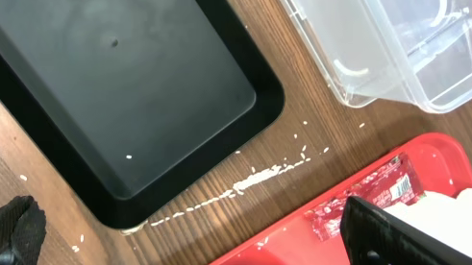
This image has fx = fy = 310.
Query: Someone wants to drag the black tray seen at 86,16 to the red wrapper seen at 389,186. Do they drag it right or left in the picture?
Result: right
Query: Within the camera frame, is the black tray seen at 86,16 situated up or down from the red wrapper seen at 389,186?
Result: up
